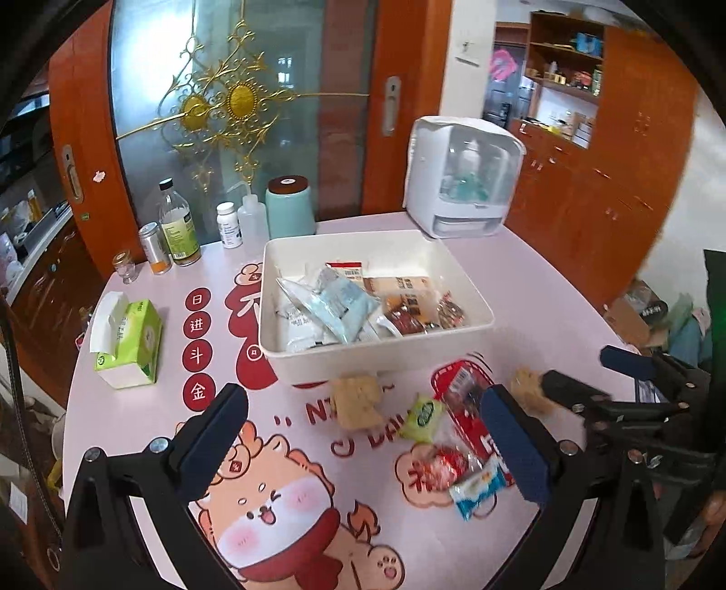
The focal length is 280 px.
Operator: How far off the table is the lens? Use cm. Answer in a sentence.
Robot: The camera is 34.6 cm above the table.
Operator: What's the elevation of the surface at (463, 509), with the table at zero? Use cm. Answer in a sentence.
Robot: The surface at (463, 509) is 1.6 cm above the table.
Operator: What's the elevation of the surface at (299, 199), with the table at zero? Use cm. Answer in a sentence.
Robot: The surface at (299, 199) is 10.8 cm above the table.
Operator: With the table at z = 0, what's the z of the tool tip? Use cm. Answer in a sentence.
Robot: The tool tip's height over the table is 22.8 cm.
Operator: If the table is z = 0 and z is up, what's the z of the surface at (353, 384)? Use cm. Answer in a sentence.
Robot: Measured up from the table, the surface at (353, 384) is at 3.2 cm.
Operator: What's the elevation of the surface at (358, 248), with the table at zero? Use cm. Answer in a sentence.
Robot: Relative to the table, the height of the surface at (358, 248) is 5.7 cm.
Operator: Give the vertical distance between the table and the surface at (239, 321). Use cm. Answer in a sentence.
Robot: Relative to the table, the height of the surface at (239, 321) is 0.0 cm.
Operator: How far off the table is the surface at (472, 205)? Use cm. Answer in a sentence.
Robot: The surface at (472, 205) is 11.0 cm above the table.
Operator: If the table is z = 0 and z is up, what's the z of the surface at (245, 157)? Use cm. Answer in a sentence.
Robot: Measured up from the table, the surface at (245, 157) is at 18.9 cm.
